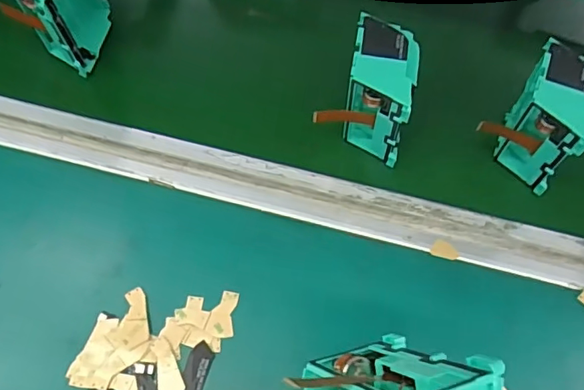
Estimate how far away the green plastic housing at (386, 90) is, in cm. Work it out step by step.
Opposite edges: (391, 23), (371, 155)
Real size ≈ 9.0 cm
Size in the image = sqrt((391 - 371)^2 + (155 - 23)^2) = 134 px
Focal length ≈ 510 px
Distance from the camera = focal length * real size / size in the image = 510 * 9.0 / 134 = 34.3 cm
